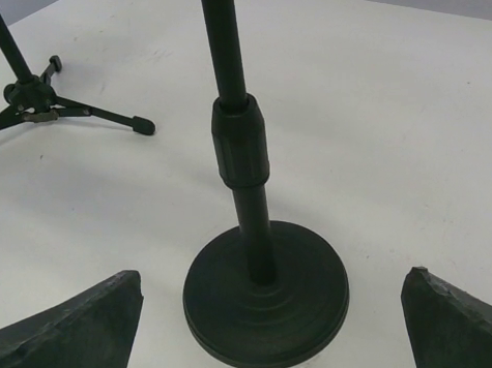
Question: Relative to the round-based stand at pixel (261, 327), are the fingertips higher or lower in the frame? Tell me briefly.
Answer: The fingertips are higher in the frame.

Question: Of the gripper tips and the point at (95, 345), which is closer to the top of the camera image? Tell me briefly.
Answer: The gripper tips are closer to the top edge than the point at (95, 345).

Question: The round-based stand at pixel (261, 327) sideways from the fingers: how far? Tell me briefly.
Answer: Around 0.8 centimeters left.

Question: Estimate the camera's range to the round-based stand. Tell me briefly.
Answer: Maybe 27.4 centimeters.

